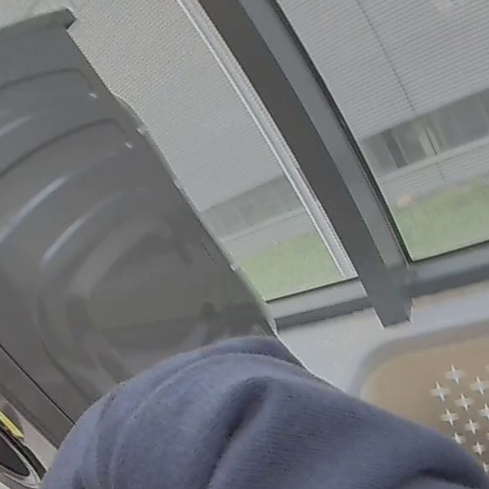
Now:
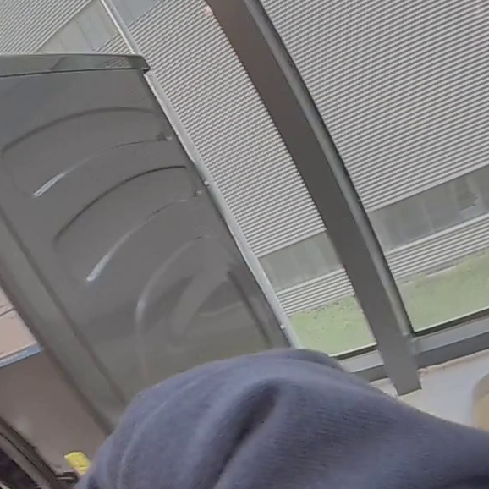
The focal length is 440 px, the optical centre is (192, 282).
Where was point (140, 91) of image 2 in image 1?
[65, 50]
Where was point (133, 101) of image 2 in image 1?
[55, 62]
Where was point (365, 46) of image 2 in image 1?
out of view
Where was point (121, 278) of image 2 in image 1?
[19, 251]
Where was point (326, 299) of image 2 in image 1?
[318, 228]
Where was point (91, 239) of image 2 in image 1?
out of view
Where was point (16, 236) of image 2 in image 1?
out of view
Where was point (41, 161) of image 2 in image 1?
out of view
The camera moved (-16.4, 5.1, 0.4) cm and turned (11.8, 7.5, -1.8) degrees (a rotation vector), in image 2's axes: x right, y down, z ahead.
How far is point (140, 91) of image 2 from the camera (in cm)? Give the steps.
Same point in image 1: (65, 50)
Lens distortion: too large to triangulate
Estimated depth ≈ 54.5 cm
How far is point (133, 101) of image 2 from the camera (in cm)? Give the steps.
Same point in image 1: (55, 62)
Lens distortion: too large to triangulate
Estimated depth ≈ 52.0 cm
